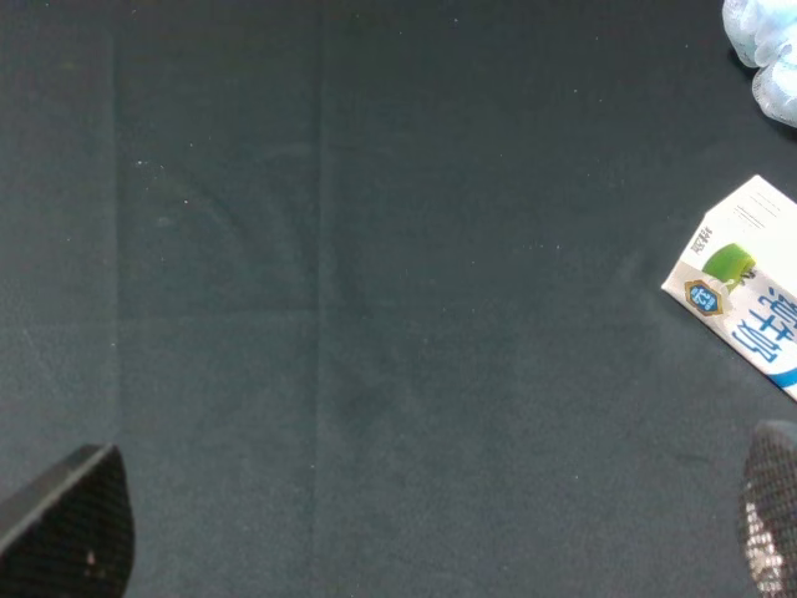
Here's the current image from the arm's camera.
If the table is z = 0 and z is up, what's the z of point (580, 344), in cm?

0.0 cm.

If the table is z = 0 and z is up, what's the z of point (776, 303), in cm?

4.7 cm.

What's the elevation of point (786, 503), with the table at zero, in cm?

24.0 cm.

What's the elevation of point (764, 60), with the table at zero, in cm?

2.9 cm.

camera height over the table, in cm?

33.9 cm.

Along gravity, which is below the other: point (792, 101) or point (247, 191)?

Point (247, 191).

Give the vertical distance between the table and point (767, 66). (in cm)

2.7 cm.

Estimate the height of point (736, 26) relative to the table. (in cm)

3.4 cm.

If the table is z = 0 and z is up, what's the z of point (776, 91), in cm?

2.6 cm.

